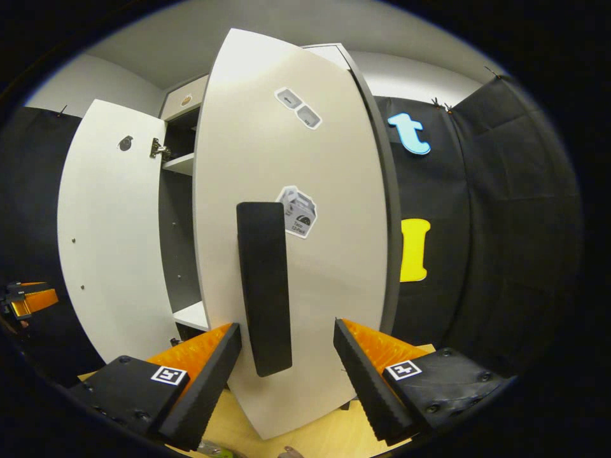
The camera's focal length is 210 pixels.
The distance from the surface at <179, 197> to the surface at <158, 306> is 170 millimeters.
The surface at <142, 137> lies at a distance from the surface at <121, 155> of about 43 millimeters.
The depth offset of the surface at <429, 205> relative to the surface at <142, 137> is 333 millimeters.
Of the surface at <121, 155> and the surface at <168, 221>, the one with the larger depth is the surface at <168, 221>.
